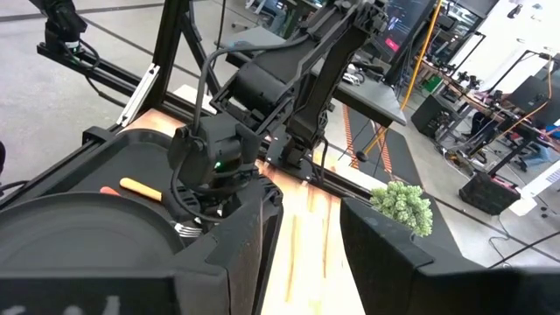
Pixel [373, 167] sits 2.7 m from the camera.
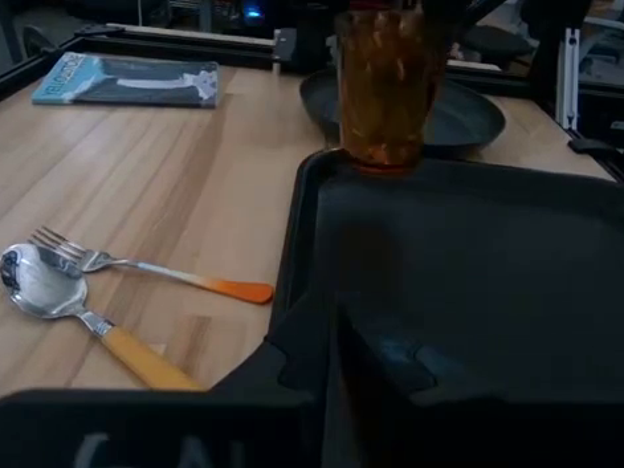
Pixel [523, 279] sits 0.3 m from the camera.
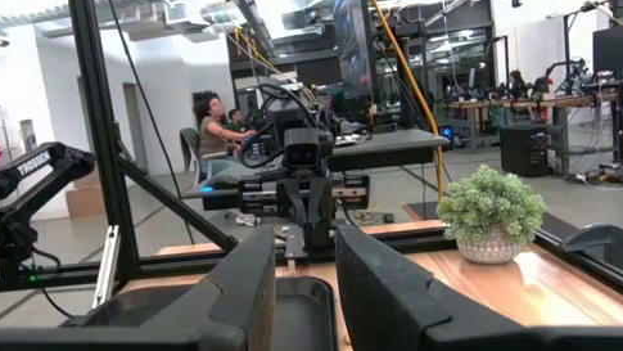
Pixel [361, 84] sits 1.2 m from the camera.
